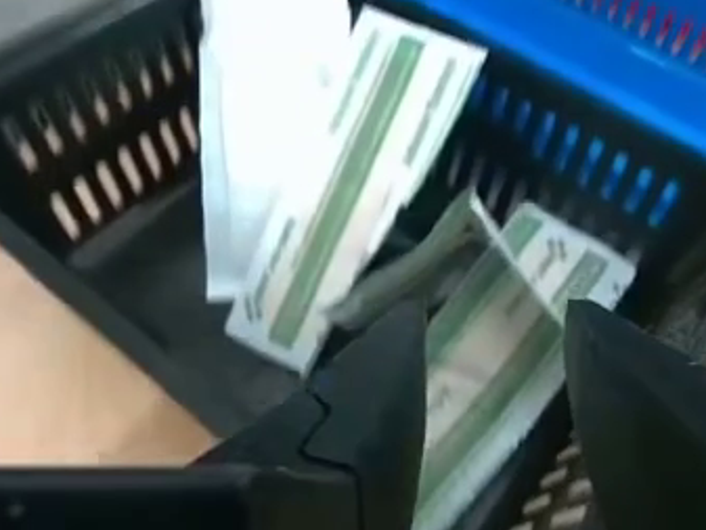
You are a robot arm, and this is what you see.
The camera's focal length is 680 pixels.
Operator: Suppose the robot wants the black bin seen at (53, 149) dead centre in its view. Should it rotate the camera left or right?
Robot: left
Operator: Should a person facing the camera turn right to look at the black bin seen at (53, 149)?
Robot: yes
